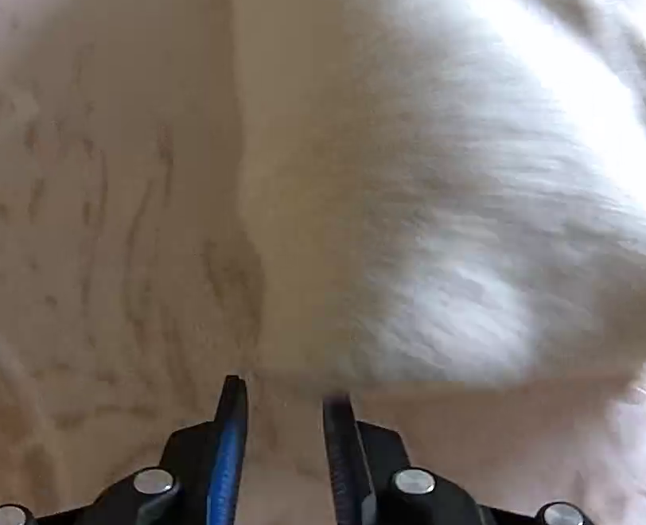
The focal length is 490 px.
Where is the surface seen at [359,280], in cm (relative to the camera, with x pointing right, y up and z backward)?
(0.9, -0.4, -12.1)

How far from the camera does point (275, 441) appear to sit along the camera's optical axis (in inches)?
5.87

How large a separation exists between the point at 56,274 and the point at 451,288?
0.122 meters

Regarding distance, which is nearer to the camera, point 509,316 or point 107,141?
point 509,316

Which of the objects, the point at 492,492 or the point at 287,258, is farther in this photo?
the point at 492,492

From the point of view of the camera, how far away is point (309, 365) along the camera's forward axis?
0.387 feet

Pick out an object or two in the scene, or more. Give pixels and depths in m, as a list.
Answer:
- cream knitted garment [430, 158]: 0.130 m

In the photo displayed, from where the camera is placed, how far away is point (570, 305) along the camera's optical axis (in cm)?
13.7

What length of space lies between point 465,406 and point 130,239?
13.1 cm

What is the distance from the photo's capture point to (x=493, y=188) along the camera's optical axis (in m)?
0.132

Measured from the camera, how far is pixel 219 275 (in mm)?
163

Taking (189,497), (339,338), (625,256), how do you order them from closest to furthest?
1. (189,497)
2. (339,338)
3. (625,256)

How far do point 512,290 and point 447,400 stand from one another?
0.053m

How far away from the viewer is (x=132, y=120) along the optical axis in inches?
6.89

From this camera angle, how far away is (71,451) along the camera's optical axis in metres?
0.124

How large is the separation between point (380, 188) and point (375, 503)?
0.080 m

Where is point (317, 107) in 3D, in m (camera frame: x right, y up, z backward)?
(-0.001, 0.045, -0.136)

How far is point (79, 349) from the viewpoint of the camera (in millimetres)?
138
